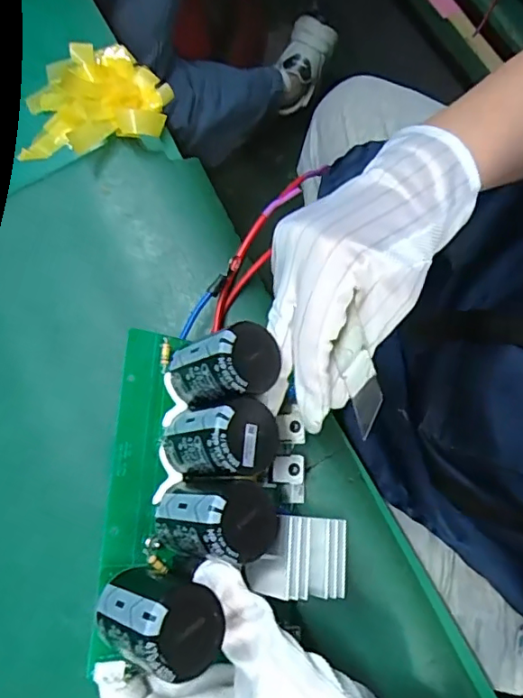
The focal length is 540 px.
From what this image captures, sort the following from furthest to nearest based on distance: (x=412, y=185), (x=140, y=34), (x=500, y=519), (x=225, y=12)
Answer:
(x=225, y=12), (x=140, y=34), (x=500, y=519), (x=412, y=185)

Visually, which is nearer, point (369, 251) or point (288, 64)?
point (369, 251)

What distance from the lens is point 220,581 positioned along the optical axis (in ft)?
0.795

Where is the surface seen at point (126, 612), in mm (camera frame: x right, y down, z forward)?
(-54, 105, 214)

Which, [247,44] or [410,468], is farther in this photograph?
[247,44]

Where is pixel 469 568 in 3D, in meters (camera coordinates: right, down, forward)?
(0.154, 0.163, 0.397)

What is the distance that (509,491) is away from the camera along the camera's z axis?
0.377 metres

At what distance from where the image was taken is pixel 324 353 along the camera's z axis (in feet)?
0.844

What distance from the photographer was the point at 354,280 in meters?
0.248

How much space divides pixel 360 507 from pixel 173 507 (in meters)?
0.122

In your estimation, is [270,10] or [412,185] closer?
[412,185]

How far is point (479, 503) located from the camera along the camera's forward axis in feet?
1.284

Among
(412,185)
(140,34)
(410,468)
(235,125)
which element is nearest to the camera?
(412,185)

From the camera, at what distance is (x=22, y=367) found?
0.340m

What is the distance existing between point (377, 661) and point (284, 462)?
0.392 ft

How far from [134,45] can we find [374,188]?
60.0 cm

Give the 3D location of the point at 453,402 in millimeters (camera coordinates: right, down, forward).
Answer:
(151, 42, 423)

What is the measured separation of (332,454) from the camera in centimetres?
32.2

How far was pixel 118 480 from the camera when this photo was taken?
254mm

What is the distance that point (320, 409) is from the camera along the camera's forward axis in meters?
0.274

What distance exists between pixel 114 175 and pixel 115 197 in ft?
0.054

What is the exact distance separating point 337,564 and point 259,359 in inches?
4.14

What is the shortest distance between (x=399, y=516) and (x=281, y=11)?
1079 millimetres
